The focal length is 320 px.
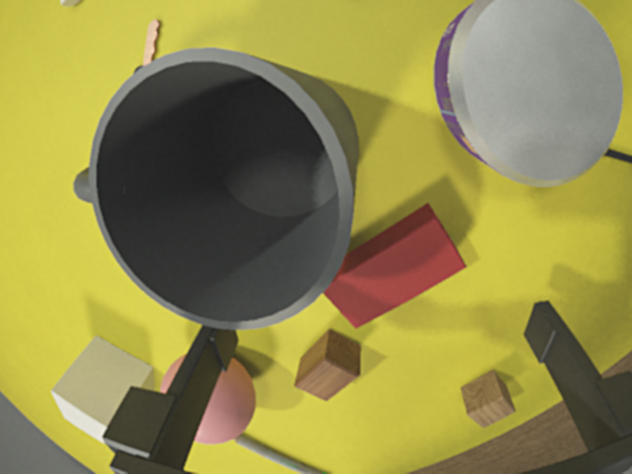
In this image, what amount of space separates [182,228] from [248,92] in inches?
2.69

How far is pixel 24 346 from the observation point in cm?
29.7

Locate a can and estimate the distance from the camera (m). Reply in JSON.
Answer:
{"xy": [529, 87], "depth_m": 0.090}

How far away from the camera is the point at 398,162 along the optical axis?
0.474 ft

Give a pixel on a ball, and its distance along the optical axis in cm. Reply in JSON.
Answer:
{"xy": [224, 403], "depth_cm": 16.7}

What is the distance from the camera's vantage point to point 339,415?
0.232 meters

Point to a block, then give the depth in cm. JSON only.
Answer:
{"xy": [394, 267], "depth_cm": 14.5}

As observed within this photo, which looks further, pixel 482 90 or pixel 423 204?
pixel 423 204

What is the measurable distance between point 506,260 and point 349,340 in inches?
4.13

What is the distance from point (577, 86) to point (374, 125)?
0.091 meters

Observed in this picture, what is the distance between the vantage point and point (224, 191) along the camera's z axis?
0.505 ft

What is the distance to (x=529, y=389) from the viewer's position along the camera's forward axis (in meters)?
0.200

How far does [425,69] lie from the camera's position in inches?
4.88

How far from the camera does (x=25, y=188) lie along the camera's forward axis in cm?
18.4

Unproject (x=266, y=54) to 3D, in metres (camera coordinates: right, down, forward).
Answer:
(-0.024, -0.083, 0.131)

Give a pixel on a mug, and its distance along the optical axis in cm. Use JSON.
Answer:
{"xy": [224, 186], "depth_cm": 15.6}

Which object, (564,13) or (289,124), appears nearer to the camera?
(564,13)

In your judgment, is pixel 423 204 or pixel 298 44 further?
pixel 423 204

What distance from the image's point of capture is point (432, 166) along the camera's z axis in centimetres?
14.3

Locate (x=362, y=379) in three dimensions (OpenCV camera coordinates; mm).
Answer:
(31, 100, 209)

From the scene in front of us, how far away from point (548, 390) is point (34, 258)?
0.460 meters
